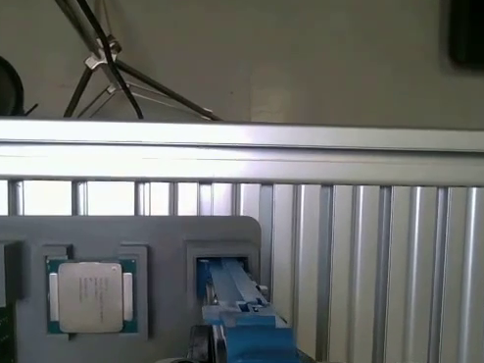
Tell me the distance from the camera to the processor chip.

22.8 centimeters from the camera.

Check whether the processor chip measures more than 7 centimeters from side to side. Yes or no?

no

